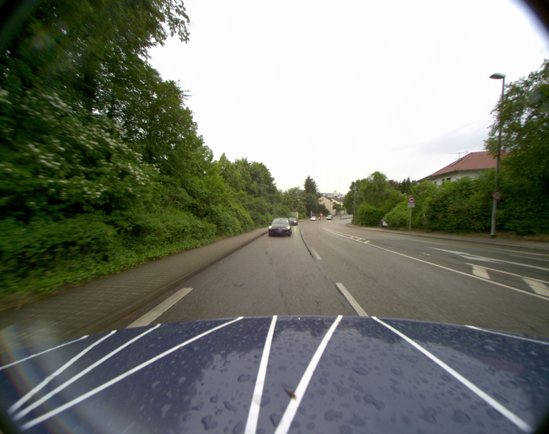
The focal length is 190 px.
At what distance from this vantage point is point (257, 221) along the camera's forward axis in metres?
24.3

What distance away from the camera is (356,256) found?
8.04 meters

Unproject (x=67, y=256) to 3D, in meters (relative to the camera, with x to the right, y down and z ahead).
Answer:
(-4.23, 0.76, 3.92)

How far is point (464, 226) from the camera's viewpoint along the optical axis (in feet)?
47.9

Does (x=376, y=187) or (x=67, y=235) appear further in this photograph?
(x=376, y=187)

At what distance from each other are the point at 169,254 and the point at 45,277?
10.2 ft

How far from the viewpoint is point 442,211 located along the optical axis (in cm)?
1680

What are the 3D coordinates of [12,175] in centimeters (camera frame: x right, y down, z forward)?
(-484, -80, 355)

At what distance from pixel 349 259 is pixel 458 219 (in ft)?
45.0

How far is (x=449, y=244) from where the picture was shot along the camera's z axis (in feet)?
39.1

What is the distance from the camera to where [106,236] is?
15.7 ft

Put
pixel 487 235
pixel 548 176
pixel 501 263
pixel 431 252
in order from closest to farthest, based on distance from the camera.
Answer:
1. pixel 501 263
2. pixel 431 252
3. pixel 548 176
4. pixel 487 235

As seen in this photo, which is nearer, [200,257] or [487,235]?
[200,257]

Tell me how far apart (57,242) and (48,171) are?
4.44ft

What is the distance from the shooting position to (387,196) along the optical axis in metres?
37.9

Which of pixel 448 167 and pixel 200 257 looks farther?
pixel 448 167

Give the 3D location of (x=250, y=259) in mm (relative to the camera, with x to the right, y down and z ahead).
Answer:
(-978, 1548, 7459)

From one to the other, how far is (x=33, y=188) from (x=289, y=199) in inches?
2722

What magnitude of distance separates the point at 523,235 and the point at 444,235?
17.5ft

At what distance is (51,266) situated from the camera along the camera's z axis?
379 cm

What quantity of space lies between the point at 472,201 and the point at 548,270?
10.2m

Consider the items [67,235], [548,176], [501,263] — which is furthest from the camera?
[548,176]

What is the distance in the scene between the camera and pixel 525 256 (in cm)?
817
